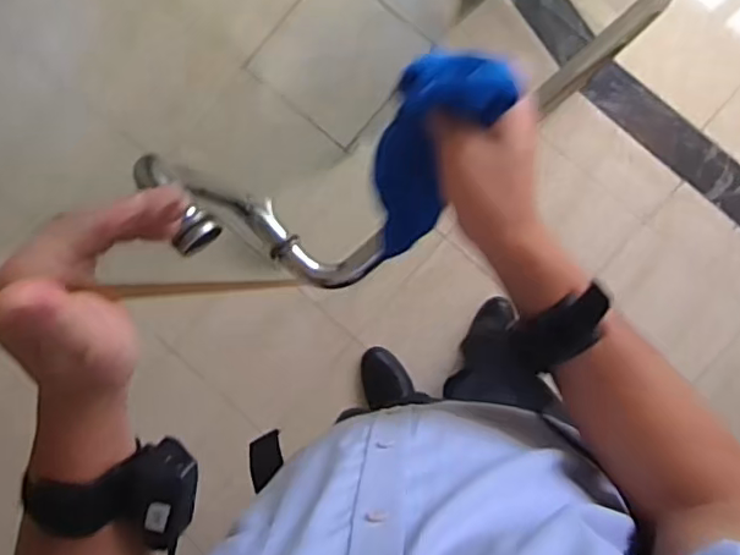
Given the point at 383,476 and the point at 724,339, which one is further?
the point at 724,339

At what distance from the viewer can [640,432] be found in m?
0.449

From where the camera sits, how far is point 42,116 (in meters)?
1.500

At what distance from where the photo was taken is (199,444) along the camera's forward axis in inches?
61.59

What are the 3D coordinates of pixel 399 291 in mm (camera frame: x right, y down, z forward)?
(63, 30, 1463)

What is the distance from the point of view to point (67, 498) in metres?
0.400

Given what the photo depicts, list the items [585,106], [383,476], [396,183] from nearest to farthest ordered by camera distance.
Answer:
[383,476], [396,183], [585,106]

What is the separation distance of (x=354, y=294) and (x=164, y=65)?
2.154 ft

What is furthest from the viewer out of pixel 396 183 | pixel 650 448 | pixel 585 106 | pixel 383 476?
pixel 585 106

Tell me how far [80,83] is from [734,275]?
57.07 inches

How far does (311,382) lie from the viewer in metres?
1.478

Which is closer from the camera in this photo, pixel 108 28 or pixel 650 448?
pixel 650 448

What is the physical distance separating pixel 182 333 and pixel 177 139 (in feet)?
1.426

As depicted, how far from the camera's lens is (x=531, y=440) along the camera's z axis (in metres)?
0.478

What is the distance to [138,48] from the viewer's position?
1.511 meters

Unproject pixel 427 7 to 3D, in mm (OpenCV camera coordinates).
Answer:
(119, -558, 1418)

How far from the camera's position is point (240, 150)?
4.922 feet

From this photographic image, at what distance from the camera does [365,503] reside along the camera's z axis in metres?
0.375

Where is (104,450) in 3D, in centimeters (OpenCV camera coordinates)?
(-15.4, 10.0, 39.7)

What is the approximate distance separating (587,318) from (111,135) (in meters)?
1.316

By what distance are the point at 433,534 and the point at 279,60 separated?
4.361 feet

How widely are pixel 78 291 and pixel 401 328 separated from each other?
116.7cm

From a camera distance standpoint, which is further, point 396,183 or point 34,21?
point 34,21
